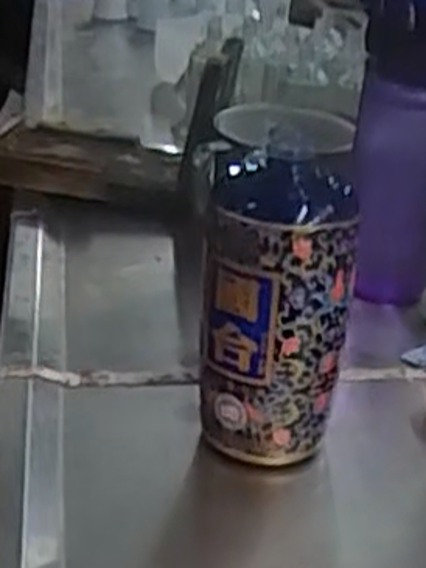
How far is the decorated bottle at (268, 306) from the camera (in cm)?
58.9
